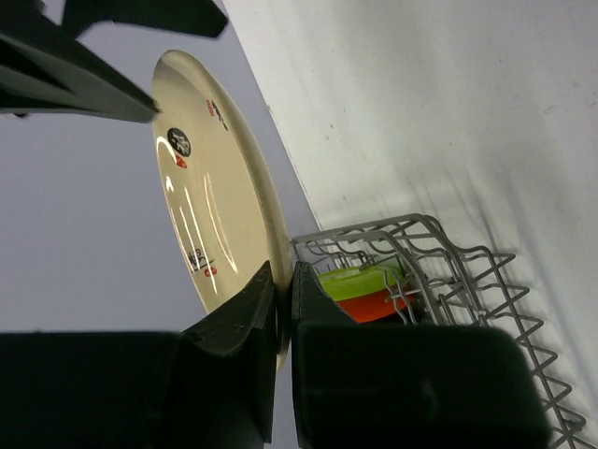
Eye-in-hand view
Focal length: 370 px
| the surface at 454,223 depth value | 336mm. |
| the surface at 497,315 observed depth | 328mm. |
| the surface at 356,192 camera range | 482mm. |
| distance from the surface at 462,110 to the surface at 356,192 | 219mm. |
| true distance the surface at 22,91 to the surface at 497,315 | 371mm. |
